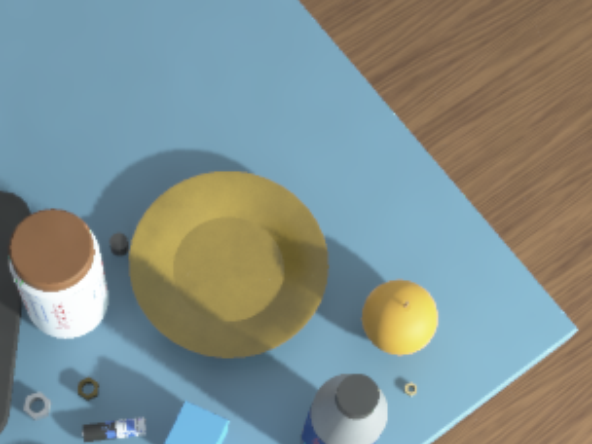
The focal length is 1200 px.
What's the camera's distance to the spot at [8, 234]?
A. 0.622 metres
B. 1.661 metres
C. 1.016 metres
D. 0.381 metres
C
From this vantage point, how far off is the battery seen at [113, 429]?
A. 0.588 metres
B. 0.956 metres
B
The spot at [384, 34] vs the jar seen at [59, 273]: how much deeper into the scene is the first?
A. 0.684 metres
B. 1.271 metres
B
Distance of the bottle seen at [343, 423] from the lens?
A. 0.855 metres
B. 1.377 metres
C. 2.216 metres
A
